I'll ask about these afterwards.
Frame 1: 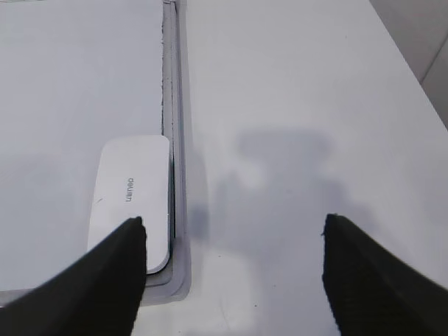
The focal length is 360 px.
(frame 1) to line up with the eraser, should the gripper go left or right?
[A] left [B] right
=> A
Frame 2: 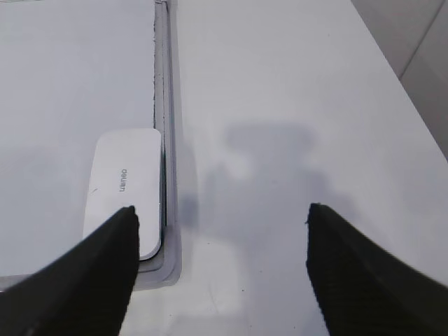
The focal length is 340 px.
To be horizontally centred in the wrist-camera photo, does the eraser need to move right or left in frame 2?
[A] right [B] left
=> A
